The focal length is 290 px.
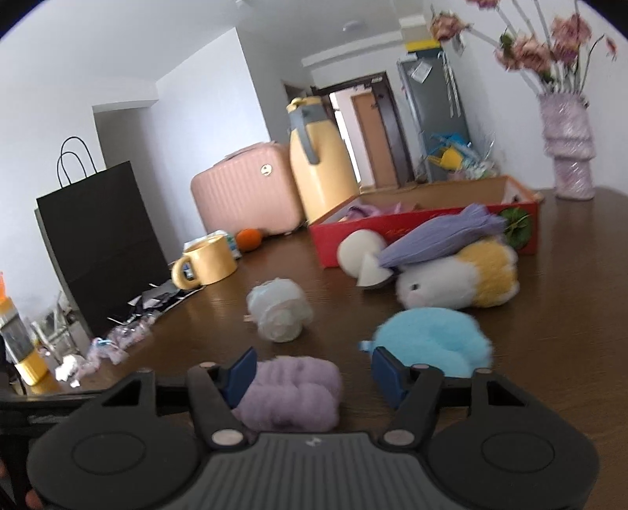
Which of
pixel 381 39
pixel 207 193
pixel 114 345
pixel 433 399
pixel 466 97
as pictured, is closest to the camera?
pixel 433 399

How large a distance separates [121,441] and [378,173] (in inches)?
209.64

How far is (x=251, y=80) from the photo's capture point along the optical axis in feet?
8.146

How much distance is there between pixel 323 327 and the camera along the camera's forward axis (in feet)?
1.011

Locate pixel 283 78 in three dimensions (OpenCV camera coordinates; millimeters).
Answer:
(-414, -2688, 3164)

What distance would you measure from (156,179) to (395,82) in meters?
3.933

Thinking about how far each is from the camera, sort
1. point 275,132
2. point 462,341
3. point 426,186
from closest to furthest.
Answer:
point 462,341 < point 426,186 < point 275,132

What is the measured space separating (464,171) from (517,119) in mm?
962

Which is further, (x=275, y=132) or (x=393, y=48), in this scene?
(x=393, y=48)

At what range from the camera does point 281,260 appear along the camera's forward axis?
22.37 inches

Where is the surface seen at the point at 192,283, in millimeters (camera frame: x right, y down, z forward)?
(-247, 4, 552)

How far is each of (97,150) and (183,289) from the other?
9.614 ft

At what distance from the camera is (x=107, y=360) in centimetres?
37.6

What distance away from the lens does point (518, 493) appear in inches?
1.37

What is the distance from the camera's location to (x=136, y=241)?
0.581m

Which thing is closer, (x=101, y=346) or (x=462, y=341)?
(x=462, y=341)

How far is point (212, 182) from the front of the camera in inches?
28.58

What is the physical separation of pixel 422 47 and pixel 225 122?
2357mm

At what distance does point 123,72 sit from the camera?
2.130 m

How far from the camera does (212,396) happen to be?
0.078 meters

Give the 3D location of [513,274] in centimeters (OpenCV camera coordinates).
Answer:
(18.1, -0.6, 22.2)

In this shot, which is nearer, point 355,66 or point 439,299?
point 439,299

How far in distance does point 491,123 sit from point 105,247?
2305 mm
